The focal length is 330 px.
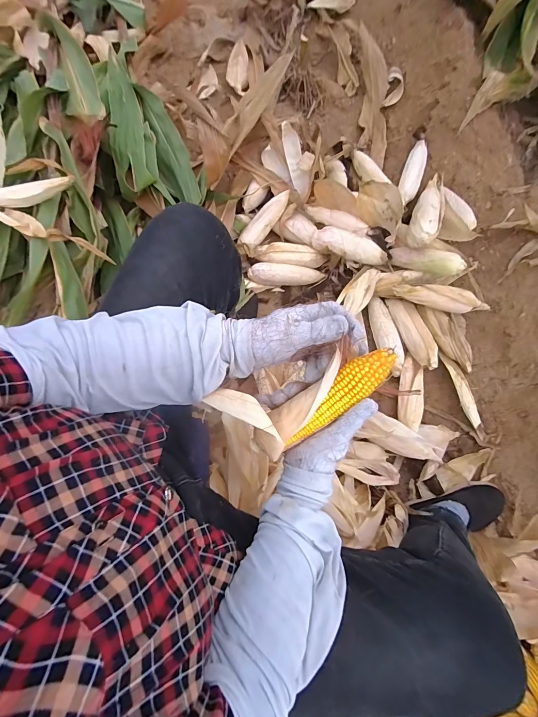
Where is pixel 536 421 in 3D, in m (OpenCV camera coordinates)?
(0.620, 0.145, 0.762)

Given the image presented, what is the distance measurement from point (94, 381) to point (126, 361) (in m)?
0.039

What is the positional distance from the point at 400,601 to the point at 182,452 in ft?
1.007

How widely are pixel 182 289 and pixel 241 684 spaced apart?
1.316ft

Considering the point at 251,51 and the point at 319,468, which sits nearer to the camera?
the point at 319,468

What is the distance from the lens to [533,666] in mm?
687

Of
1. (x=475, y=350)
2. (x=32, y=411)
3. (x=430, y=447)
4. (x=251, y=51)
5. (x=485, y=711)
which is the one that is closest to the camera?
(x=32, y=411)

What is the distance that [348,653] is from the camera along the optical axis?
33.6 centimetres

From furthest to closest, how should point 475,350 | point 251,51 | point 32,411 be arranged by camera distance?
point 251,51 → point 475,350 → point 32,411

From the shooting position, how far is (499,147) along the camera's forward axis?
0.821m

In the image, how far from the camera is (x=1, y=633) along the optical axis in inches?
6.60

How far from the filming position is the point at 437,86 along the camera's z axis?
91.2 centimetres

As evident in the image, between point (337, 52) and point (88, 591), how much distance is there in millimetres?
1399

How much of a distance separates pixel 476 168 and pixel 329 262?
42.7cm

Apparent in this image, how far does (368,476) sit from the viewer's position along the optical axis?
76.1 cm

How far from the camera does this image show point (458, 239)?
2.643ft

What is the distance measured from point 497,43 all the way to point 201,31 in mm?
909

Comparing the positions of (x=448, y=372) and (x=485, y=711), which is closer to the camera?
(x=485, y=711)

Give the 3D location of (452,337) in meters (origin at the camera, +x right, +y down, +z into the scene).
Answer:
(0.454, -0.052, 0.815)

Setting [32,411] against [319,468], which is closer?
[32,411]

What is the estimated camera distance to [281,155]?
899mm

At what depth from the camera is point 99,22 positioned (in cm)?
92.3

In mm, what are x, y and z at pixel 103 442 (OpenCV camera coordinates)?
(-149, 75, 295)
